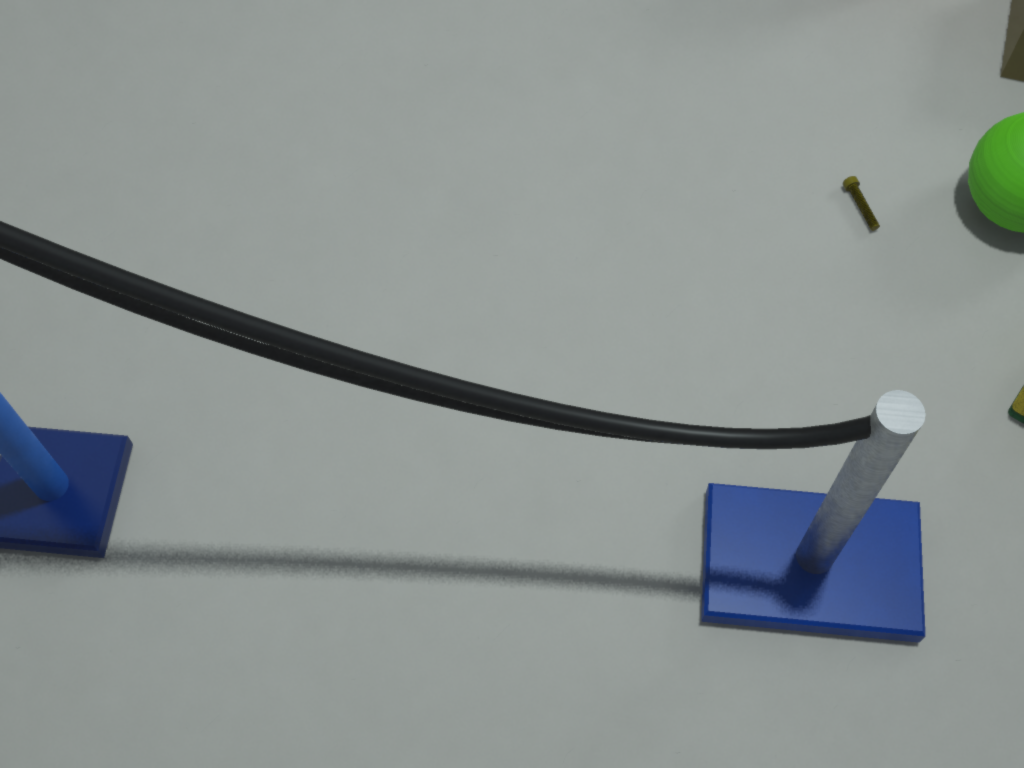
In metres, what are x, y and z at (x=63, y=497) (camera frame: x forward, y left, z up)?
(0.688, 0.236, -0.060)

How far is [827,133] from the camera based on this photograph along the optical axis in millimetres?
810

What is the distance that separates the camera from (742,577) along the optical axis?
665 mm

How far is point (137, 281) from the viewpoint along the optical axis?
19.15 inches

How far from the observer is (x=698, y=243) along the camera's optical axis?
0.774 metres

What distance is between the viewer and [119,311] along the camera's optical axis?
756 mm

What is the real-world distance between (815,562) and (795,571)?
0.017m

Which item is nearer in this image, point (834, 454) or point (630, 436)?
point (630, 436)

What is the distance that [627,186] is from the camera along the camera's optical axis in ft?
2.601

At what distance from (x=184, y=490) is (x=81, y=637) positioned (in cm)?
9.2

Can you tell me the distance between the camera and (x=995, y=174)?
0.737m

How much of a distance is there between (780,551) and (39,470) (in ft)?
1.238

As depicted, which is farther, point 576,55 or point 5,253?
point 576,55

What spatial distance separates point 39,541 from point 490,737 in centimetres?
25.3

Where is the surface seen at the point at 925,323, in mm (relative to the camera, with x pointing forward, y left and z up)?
(748, -236, 35)

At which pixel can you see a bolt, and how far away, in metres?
[860, 201], 0.778 metres

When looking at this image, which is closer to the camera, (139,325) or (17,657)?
(17,657)

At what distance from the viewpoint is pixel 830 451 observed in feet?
2.338
